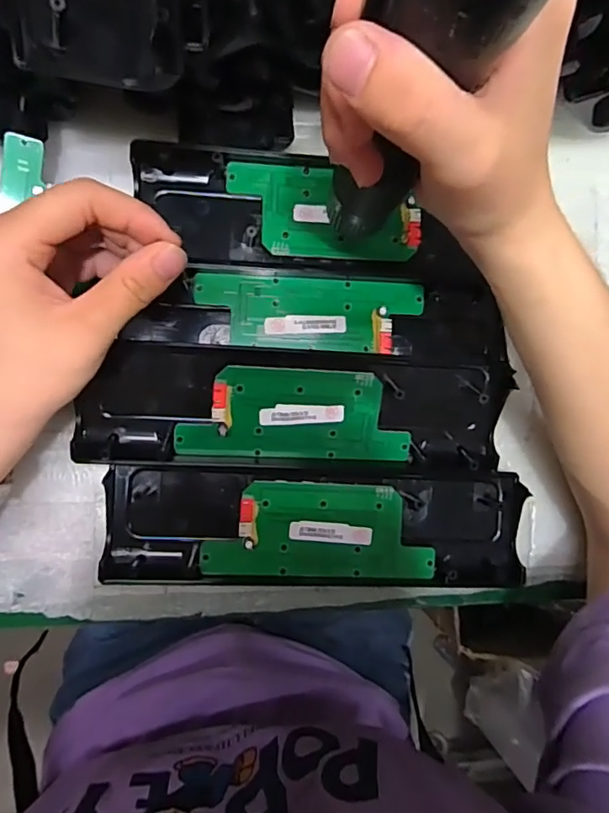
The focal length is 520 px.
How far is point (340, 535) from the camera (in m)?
0.302
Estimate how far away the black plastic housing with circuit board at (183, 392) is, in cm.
30.6
